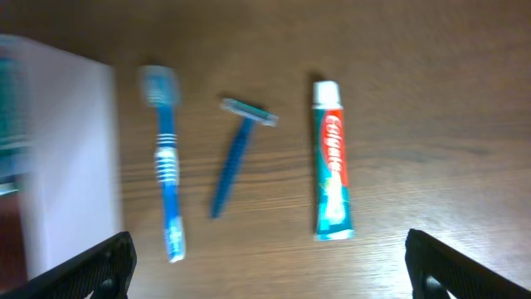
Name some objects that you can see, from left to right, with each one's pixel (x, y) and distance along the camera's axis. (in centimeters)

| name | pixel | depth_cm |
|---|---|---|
| white box | [70, 195] | 21.9 |
| blue toothbrush | [158, 84] | 25.0 |
| blue razor | [250, 115] | 25.5 |
| toothpaste tube | [333, 219] | 25.1 |

